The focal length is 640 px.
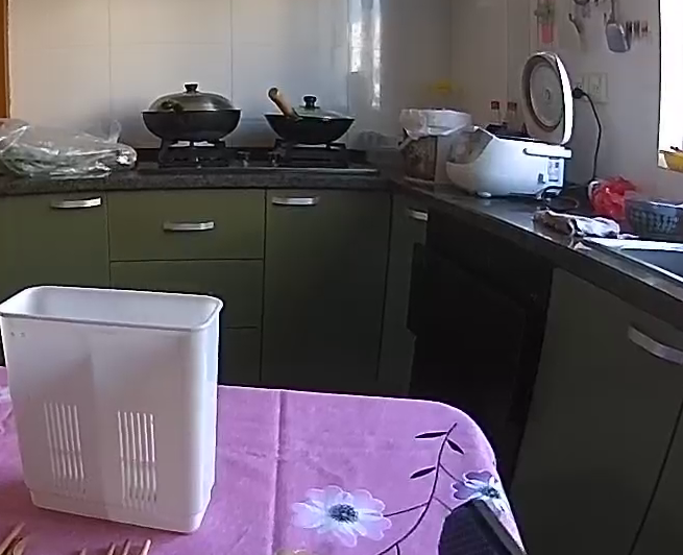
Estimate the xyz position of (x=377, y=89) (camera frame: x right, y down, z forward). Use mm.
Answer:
(169, -739, 2482)

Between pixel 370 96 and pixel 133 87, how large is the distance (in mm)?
910

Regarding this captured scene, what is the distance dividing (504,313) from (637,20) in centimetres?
97.8

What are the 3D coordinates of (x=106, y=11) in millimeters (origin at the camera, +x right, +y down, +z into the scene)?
(-806, -1002, 2120)

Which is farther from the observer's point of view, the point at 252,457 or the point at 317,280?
the point at 317,280

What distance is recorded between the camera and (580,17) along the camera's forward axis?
181.6 cm

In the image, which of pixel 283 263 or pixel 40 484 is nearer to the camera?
pixel 40 484

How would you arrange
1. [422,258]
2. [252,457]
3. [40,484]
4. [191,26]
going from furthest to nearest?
[191,26]
[422,258]
[252,457]
[40,484]

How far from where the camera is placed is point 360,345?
2138mm

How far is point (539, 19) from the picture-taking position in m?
2.013

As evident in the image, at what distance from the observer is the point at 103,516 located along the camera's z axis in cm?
41.2

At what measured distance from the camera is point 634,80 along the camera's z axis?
5.375 ft

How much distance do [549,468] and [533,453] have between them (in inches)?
2.48

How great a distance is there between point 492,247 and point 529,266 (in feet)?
0.503

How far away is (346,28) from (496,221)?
4.431 feet

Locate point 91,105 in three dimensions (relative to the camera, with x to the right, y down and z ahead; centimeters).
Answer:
(-88.8, -65.0, 218.1)

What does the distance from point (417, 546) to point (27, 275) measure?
1.687 metres

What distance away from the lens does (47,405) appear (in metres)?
0.386

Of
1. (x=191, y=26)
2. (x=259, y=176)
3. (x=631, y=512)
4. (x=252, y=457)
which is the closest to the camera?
(x=252, y=457)

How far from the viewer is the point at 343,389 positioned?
2173 millimetres

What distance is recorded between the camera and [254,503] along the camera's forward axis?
1.514 feet

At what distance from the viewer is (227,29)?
2.265 metres

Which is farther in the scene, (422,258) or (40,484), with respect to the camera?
(422,258)
